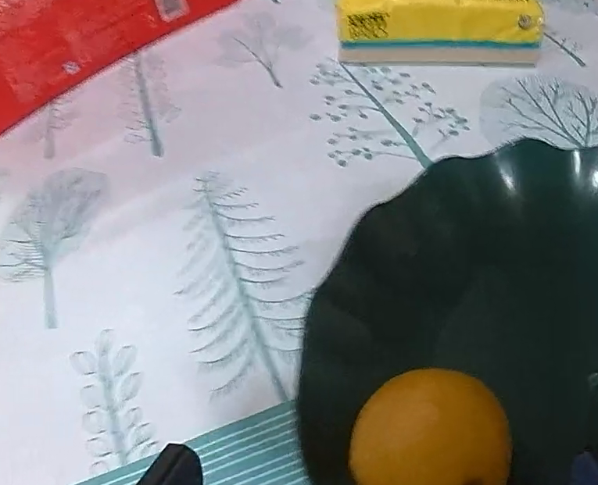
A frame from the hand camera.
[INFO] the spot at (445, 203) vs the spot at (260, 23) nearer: The spot at (445, 203)
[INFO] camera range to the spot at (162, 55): 0.38 metres
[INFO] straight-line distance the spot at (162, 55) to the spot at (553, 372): 0.37 metres
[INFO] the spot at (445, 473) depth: 0.12 metres
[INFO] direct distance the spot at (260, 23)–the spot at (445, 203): 0.26 metres
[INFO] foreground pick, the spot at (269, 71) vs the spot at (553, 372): The spot at (553, 372)
